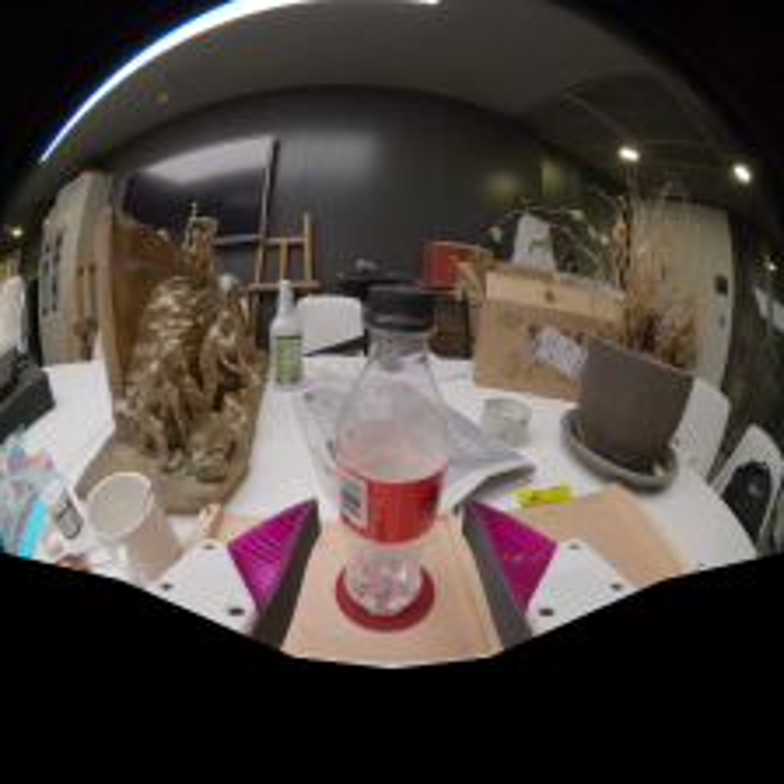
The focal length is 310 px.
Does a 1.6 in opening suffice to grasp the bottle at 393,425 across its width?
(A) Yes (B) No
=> B
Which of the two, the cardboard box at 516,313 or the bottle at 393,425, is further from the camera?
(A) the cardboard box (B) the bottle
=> A
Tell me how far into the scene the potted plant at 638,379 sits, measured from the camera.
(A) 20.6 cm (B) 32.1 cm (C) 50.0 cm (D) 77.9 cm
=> B
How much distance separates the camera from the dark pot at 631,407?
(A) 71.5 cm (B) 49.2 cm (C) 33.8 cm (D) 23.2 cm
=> C
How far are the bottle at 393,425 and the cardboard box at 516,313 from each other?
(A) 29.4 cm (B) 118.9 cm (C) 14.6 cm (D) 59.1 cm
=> D
